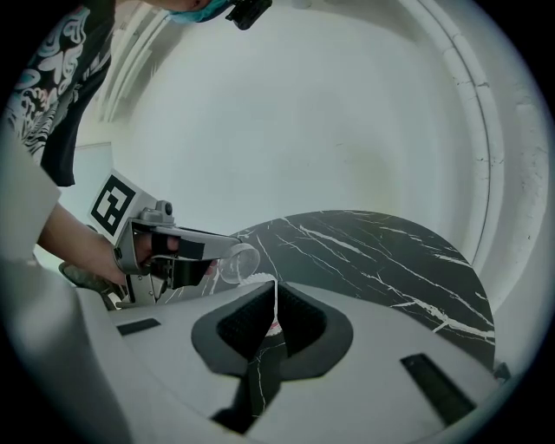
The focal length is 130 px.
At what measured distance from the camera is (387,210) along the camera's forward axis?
0.493 m

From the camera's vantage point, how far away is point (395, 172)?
429 millimetres

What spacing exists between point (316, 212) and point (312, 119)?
434 mm

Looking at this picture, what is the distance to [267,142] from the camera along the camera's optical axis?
1.952 feet

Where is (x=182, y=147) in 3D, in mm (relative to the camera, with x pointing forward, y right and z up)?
(775, -712, 542)

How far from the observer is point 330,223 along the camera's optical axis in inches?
17.66

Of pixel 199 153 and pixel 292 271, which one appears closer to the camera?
pixel 292 271

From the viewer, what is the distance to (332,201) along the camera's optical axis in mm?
587

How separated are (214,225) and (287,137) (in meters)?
0.748

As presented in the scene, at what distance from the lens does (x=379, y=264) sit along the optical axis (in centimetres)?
20.6

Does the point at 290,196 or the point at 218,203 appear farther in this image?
the point at 218,203

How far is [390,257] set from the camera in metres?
0.210

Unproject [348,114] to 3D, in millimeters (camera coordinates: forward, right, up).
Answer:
(426, 296, 447)

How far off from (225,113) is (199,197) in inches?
22.98

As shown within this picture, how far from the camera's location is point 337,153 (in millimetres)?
505

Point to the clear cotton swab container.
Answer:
[236, 261]

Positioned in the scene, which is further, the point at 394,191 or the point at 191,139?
the point at 191,139

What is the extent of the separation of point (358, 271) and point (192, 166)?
106.7cm
